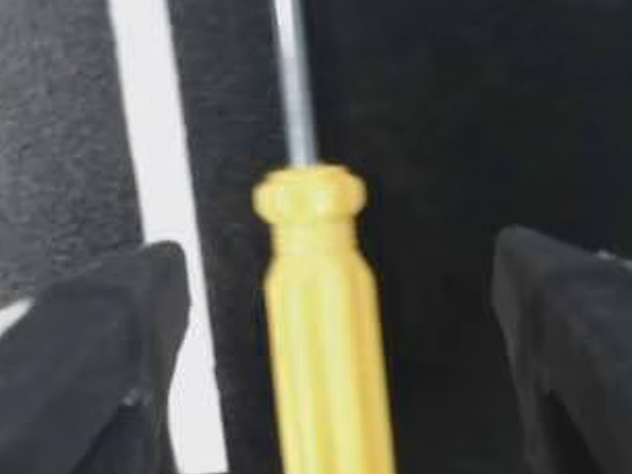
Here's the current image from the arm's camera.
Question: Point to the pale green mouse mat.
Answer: pale green mouse mat not visible

Question: Give me the depth of the handle. Roughly is fine. Say it as you would aloud.
Answer: twenty-one centimetres

